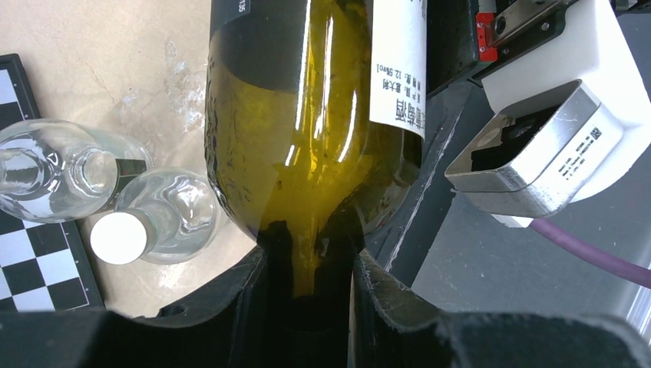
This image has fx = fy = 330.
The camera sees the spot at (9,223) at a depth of 37.5 cm.
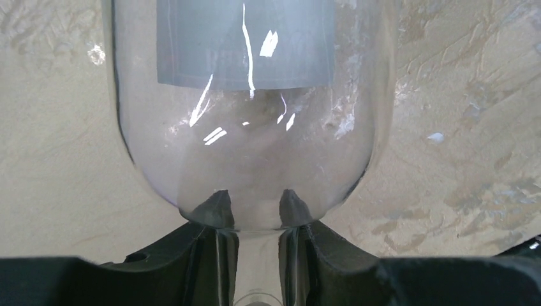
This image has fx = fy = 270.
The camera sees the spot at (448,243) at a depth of 20.3 cm.
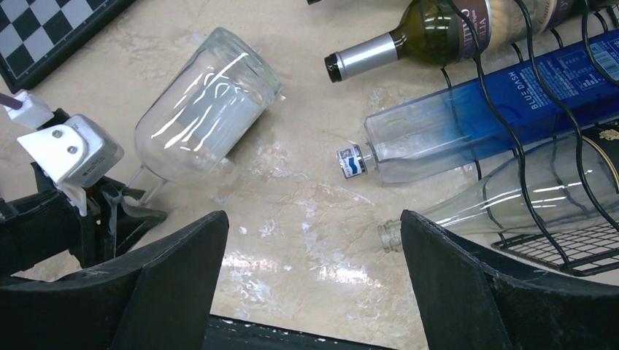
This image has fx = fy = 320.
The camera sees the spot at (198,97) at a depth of 31.6 cm.
